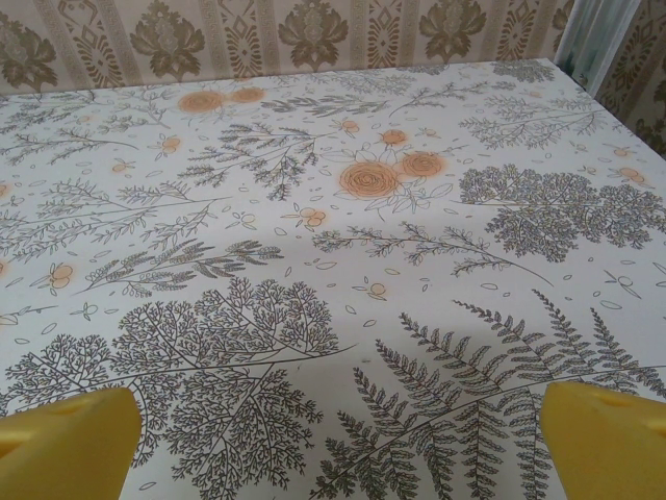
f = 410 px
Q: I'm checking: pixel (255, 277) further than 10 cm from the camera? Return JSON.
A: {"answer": true}
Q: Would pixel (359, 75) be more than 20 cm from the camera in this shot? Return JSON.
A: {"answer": true}
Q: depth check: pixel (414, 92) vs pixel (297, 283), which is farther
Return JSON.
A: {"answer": "pixel (414, 92)"}
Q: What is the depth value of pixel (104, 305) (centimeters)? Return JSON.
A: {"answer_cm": 21.0}
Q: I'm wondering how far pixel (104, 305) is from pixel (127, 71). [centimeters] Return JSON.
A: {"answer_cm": 30.3}
